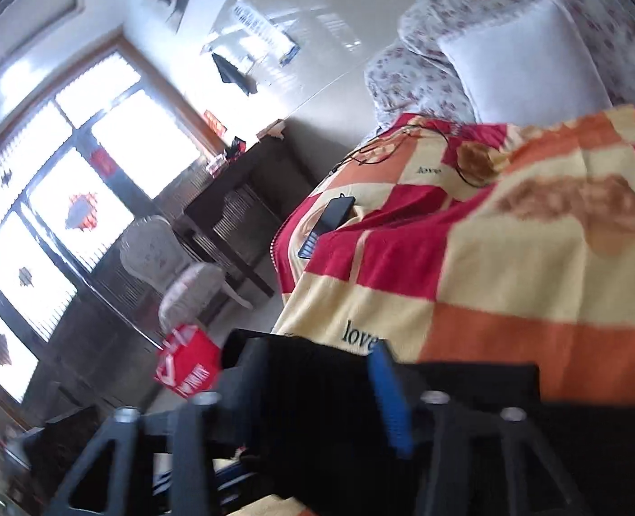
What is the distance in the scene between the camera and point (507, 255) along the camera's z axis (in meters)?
0.19

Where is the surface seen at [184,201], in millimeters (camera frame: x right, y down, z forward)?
(-1152, -502, 2188)

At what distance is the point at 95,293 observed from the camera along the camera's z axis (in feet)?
5.67

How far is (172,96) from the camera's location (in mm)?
1998

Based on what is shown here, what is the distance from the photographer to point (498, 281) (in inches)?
7.55

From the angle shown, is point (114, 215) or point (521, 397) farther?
point (114, 215)

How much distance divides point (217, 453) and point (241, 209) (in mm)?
2562

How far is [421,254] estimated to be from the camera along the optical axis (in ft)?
0.86

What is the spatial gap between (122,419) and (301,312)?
31.3 cm

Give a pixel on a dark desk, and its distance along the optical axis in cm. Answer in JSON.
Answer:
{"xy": [229, 181], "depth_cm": 156.4}

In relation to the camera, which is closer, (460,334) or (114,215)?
(460,334)

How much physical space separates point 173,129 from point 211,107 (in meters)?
0.43

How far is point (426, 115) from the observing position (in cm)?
72.2

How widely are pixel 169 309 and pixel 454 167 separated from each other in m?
1.65

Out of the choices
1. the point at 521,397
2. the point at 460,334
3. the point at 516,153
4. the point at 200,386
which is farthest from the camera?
the point at 200,386

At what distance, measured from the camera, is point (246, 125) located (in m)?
1.98

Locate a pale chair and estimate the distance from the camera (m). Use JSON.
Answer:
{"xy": [161, 251], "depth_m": 1.824}

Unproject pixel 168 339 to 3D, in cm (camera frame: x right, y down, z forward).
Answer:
(-90.7, 48.2, 146.1)

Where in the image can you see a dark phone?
[328, 224]

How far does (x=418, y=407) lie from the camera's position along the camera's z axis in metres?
0.07

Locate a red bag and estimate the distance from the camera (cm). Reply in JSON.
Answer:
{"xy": [188, 369], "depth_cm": 122.8}
